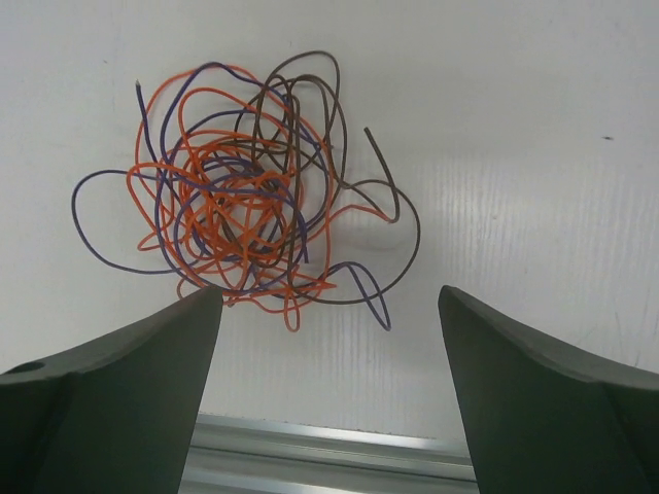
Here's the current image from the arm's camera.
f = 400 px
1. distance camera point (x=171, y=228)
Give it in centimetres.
25.4 centimetres.
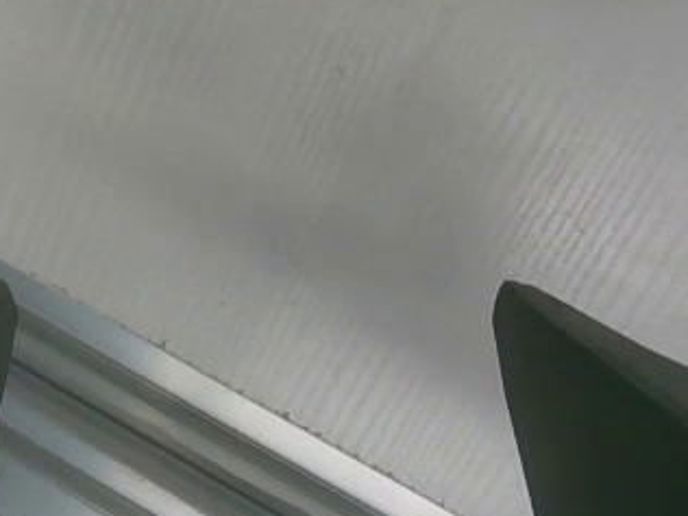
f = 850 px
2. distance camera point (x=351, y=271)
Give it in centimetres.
26.7 centimetres.
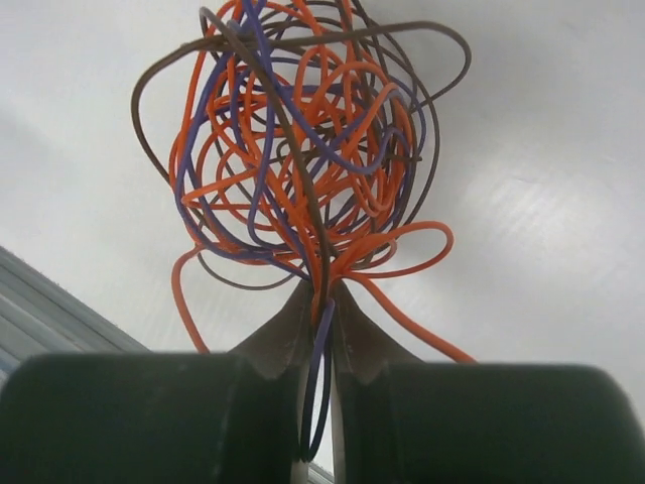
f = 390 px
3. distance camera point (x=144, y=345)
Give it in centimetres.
26.4 centimetres.
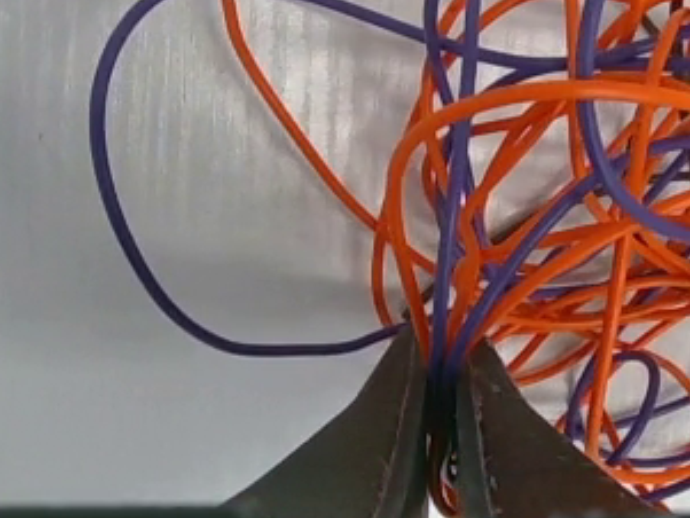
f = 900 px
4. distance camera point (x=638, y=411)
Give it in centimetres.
17.4 centimetres.
